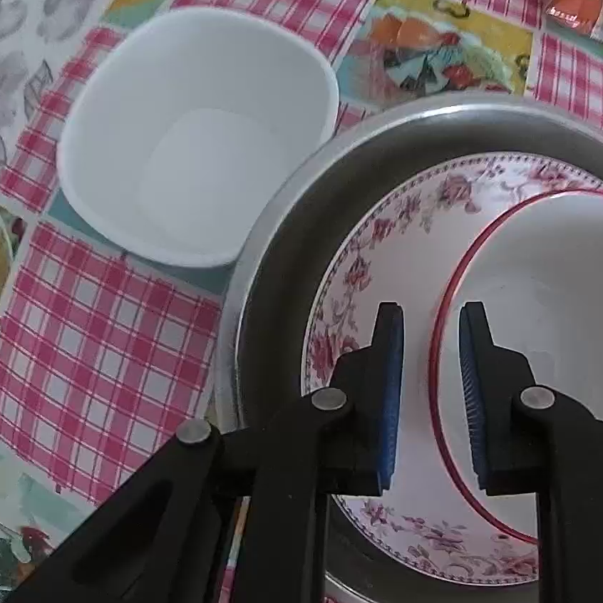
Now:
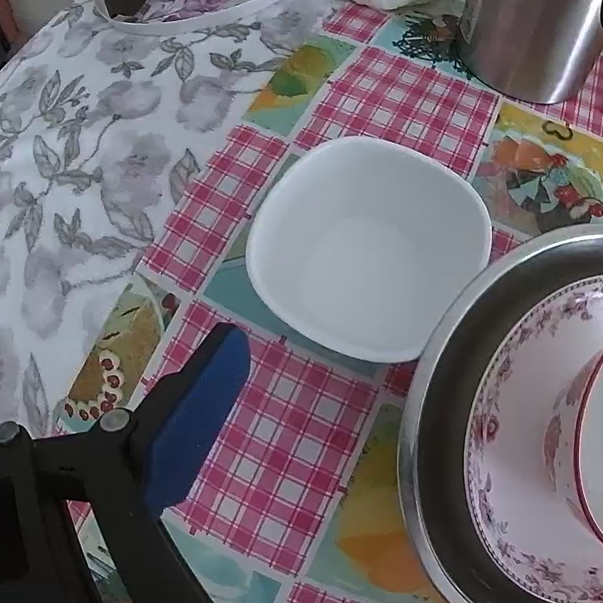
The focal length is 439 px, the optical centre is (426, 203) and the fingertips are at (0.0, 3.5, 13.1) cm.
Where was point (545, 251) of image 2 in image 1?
[407, 124]
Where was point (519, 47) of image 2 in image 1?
out of view
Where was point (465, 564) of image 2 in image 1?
[334, 532]
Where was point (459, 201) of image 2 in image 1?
[302, 68]
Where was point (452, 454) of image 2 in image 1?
[290, 387]
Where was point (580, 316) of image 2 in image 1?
[463, 208]
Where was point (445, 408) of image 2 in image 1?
[283, 326]
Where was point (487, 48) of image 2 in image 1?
out of view
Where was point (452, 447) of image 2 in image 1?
[290, 378]
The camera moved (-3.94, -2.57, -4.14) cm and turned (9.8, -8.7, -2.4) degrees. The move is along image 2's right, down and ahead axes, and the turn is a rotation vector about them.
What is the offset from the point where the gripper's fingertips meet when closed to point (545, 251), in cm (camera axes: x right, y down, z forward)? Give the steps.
In image 1: (407, 124)
Lens distortion: small
Corrected for the turn = (407, 124) rotated by (-9.8, 8.7, 2.4) degrees = (476, 201)
Shift in x = 476 - 545 = -69 px
Pixels from centre = 476 - 426 = 50 px
Depth = (focal length * move right - pixels from centre * move ahead) / shift = (439 * (-3.94) - 50 * (-4.14)) / (-69) = (-1729.66 - (-207)) / (-69) = -1522.66 / (-69) = 22.1 cm
Right of the camera ≈ 6.2 cm
Down from the camera ≈ 2.5 cm
From the fingertips = (right, down, depth) - fingertips = (6.2, 2.5, 22.1) - (0.0, 3.5, 13.1) = (6.2, -1.0, 9.0) cm
Between the fingers? no
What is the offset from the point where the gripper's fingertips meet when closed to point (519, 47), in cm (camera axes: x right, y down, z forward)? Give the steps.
In image 1: out of view, so can't triangulate
Estimated depth ≈ 31.7 cm
Right of the camera ≈ 7.2 cm
Down from the camera ≈ -12.0 cm
From the fingertips = (right, down, depth) - fingertips = (7.2, -12.0, 31.7) - (0.0, 3.5, 13.1) = (7.2, -15.5, 18.6) cm
Between the fingers? no
